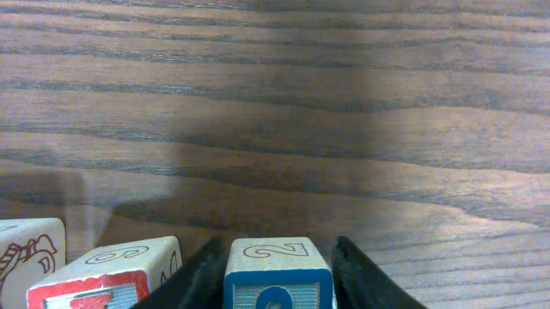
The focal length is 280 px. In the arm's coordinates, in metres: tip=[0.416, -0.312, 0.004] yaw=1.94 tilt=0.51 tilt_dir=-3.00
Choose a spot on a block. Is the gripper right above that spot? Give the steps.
Block: pixel (278, 270)
Going straight down, the gripper lands at: (274, 253)
Gap right in the picture ≈ -0.001 m
Gap up in the picture ≈ 0.003 m
Picture right, in the arm's axes = (cos(yaw), sin(yaw)) = (cos(1.94), sin(1.94)) = (-0.361, 0.933)
Picture up, in the arm's axes = (-sin(yaw), cos(yaw)) = (-0.933, -0.361)
Move = gap right × picture right + gap up × picture up = -0.001 × (-0.361, 0.933) + 0.003 × (-0.933, -0.361) = (-0.002, -0.002) m
New position = tip + move = (0.416, -0.312) + (-0.002, -0.002) = (0.414, -0.314) m
Length of the move = √((-0.002)² + (-0.002)²) = 0.003 m
Lined up (within 0.02 m)? 0.003 < 0.02, so yes
